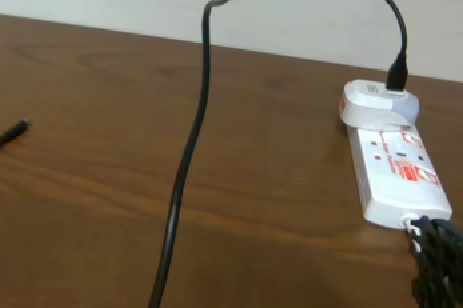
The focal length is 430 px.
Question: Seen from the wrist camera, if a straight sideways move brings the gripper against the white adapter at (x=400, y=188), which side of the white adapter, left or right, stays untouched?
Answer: right

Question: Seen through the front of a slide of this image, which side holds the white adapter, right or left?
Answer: right

